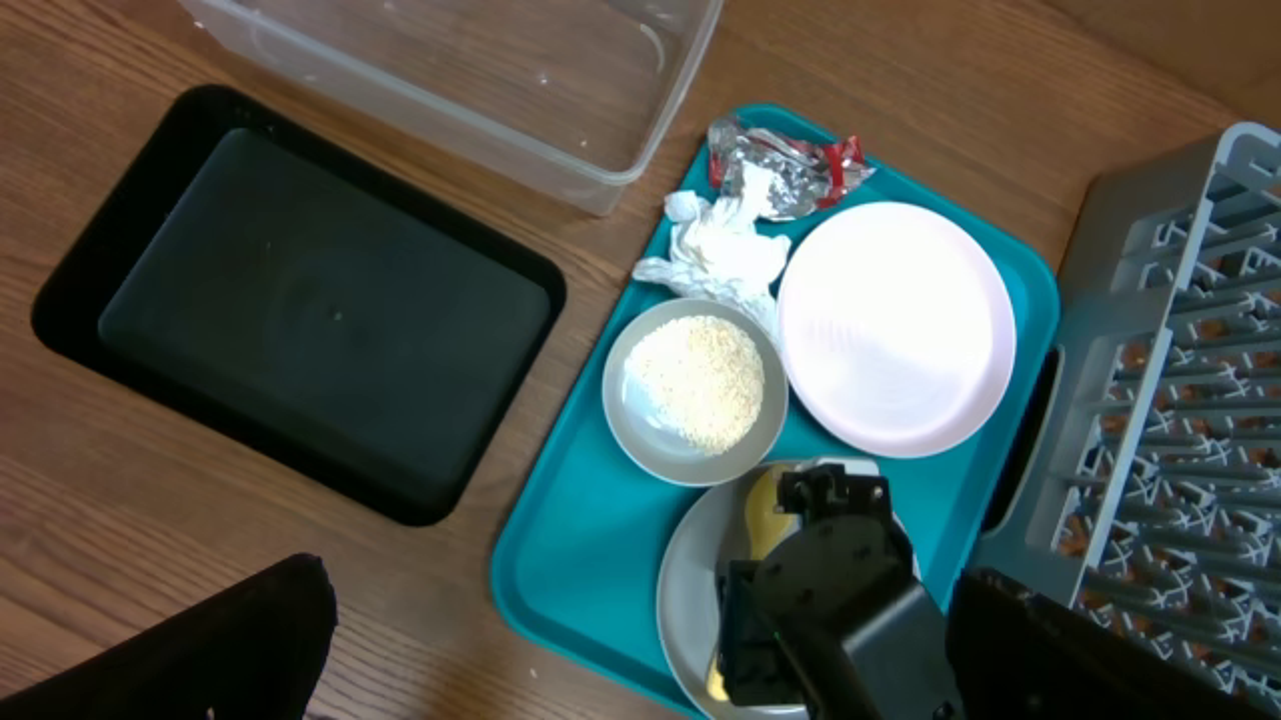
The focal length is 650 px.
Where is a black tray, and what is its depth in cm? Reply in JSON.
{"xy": [273, 289], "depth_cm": 42.7}
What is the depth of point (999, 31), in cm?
53.6
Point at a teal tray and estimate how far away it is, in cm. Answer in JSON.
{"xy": [597, 513], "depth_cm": 44.1}
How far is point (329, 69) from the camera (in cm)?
38.0
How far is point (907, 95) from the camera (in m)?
0.516
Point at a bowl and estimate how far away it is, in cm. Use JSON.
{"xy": [661, 451], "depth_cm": 44.0}
